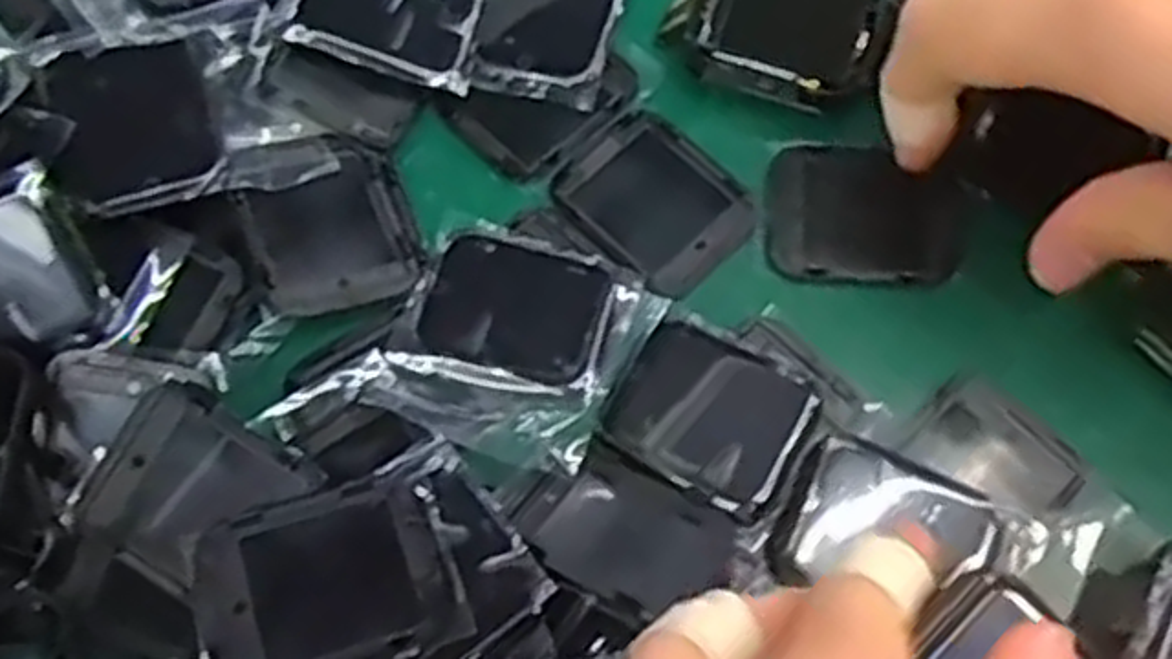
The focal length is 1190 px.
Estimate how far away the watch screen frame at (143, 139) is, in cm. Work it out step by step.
Endpoints: (50, 160), (219, 160)
True span: about 3.4 cm
Apparent span = 219 - 50 = 169 px
Depth = focal length * true span / apparent span = 1190 * 3.4 / 169 = 23.9 cm
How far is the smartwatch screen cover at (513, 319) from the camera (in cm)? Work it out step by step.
Endpoints: (425, 297), (595, 343)
True span: about 3.7 cm
Apparent span = sqrt((595 - 425)^2 + (343 - 297)^2) = 176 px
Depth = focal length * true span / apparent span = 1190 * 3.7 / 176 = 25.0 cm
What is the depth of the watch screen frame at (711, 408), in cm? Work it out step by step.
Endpoints: (628, 370), (790, 460)
True span: about 3.7 cm
Apparent span = sqrt((790 - 628)^2 + (460 - 370)^2) = 185 px
Depth = focal length * true span / apparent span = 1190 * 3.7 / 185 = 23.8 cm
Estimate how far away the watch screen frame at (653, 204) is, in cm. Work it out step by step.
Endpoints: (595, 136), (722, 262)
True span: about 3.9 cm
Apparent span = sqrt((722 - 595)^2 + (262 - 136)^2) = 179 px
Depth = focal length * true span / apparent span = 1190 * 3.9 / 179 = 25.9 cm
